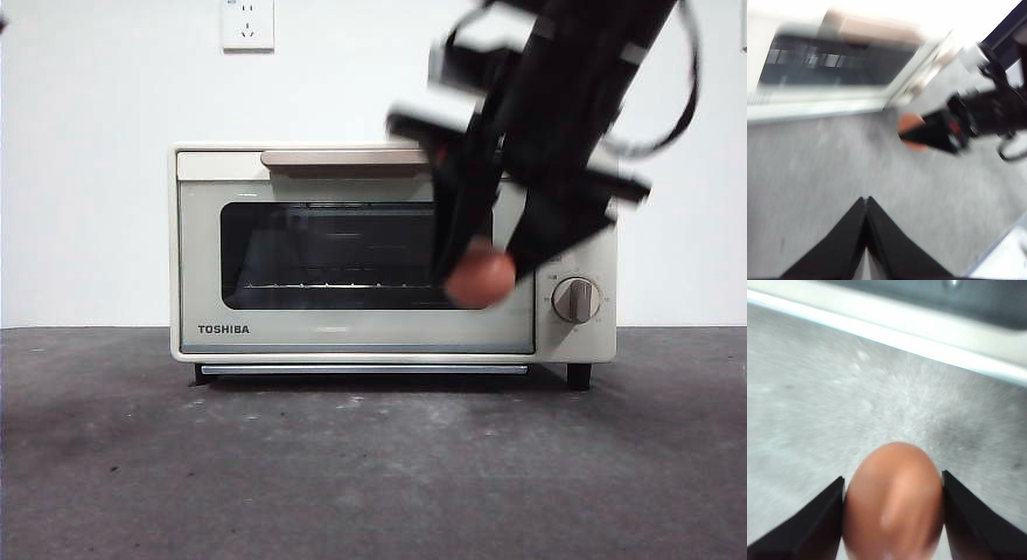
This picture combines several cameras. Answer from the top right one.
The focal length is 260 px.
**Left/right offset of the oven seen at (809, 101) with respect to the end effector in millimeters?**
Left 84 millimetres.

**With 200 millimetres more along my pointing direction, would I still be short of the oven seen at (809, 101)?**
Yes.

